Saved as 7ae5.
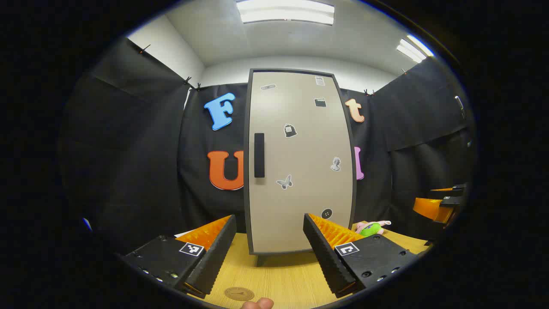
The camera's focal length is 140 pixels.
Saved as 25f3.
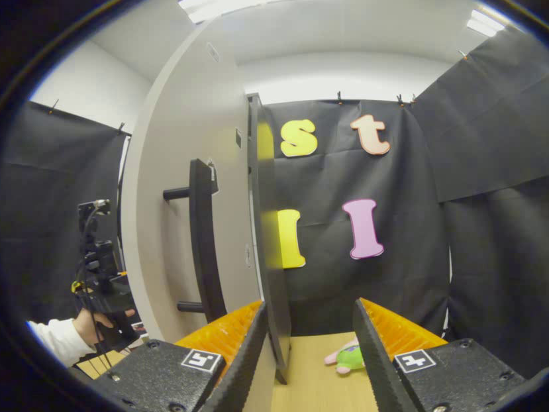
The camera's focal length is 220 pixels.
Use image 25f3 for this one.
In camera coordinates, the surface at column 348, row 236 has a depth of 89 cm.
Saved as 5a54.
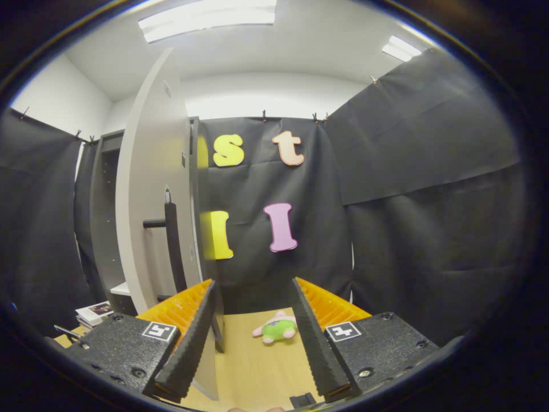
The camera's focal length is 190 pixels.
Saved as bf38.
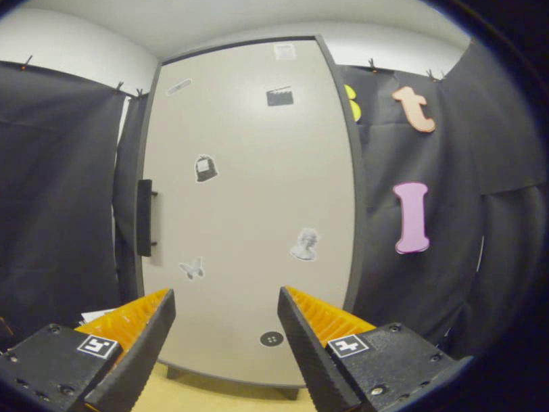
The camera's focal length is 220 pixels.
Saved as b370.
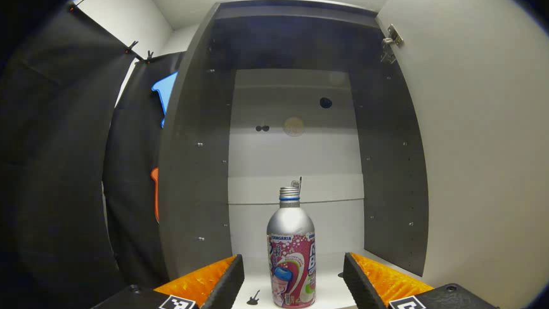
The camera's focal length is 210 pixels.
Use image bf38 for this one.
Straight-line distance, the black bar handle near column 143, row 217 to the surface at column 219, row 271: 16 cm.
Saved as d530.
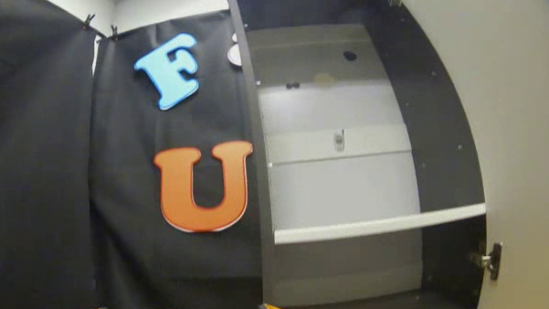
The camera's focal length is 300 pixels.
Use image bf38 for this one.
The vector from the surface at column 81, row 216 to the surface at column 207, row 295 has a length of 88 cm.
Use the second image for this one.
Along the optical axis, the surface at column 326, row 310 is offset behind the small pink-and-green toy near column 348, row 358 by 38 cm.
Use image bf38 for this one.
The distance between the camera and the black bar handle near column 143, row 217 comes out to 32 cm.
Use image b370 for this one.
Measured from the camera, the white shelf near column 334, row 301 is 21 cm away.
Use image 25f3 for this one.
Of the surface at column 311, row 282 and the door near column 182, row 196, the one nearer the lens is the door near column 182, row 196.
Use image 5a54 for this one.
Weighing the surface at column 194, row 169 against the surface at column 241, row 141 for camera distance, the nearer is the surface at column 194, row 169.
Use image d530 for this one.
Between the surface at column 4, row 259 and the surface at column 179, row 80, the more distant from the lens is the surface at column 179, row 80.
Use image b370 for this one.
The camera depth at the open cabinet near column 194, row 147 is 29 cm.
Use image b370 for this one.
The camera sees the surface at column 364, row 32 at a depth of 33 cm.
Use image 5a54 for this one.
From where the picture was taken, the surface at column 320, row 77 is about 152 cm away.
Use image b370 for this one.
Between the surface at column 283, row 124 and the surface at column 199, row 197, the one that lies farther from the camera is the surface at column 283, row 124.
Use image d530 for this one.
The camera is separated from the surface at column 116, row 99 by 92 cm.
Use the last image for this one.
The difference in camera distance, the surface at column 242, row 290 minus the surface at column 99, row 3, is -89 cm.
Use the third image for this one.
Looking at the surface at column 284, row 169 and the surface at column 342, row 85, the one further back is the surface at column 342, row 85.
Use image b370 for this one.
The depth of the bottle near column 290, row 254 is 21 cm.
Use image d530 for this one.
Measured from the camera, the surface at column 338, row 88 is 70 cm away.
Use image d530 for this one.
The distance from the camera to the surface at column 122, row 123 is 89 cm.
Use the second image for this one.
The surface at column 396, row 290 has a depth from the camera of 79 cm.
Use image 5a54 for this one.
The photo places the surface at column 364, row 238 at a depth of 94 cm.
